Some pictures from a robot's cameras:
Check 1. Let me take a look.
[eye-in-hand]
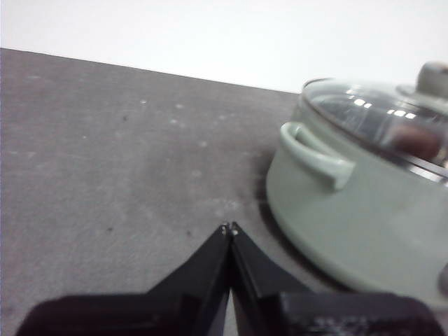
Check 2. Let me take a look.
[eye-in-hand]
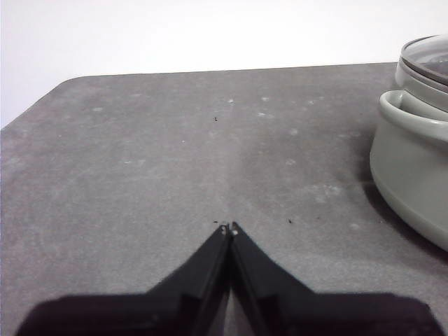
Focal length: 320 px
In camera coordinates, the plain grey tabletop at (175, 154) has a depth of 42 cm.
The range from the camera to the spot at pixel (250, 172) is 38 cm.
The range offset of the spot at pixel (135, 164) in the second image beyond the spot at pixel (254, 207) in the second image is 8 cm.
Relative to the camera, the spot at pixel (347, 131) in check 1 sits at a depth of 25 cm.
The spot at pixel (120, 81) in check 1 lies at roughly 63 cm from the camera.
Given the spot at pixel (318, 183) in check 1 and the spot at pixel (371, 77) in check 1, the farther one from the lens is the spot at pixel (371, 77) in check 1.
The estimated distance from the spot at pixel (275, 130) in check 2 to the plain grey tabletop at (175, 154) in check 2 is 15 cm.
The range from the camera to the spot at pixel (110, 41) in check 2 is 71 cm.
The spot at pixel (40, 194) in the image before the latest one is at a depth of 31 cm.
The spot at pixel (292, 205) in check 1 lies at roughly 29 cm from the camera.
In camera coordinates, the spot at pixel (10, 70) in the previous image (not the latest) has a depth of 56 cm.
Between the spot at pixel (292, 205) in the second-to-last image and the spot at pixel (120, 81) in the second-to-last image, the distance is 48 cm.
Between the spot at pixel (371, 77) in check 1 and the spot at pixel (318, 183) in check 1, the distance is 74 cm.
